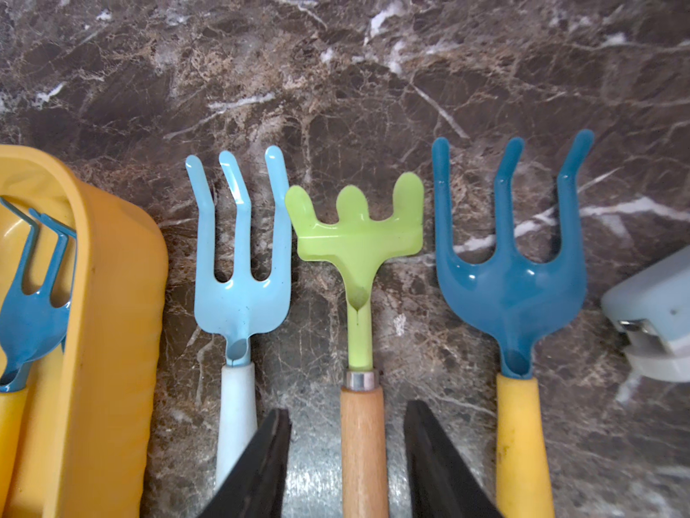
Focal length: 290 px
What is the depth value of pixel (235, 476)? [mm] 67 mm
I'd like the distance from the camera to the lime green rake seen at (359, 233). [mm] 164 mm
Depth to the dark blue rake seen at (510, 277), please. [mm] 155 mm
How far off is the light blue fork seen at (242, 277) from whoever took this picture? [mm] 174 mm
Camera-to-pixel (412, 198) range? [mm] 145 mm
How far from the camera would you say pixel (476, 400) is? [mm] 158 mm
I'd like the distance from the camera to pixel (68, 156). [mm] 210 mm
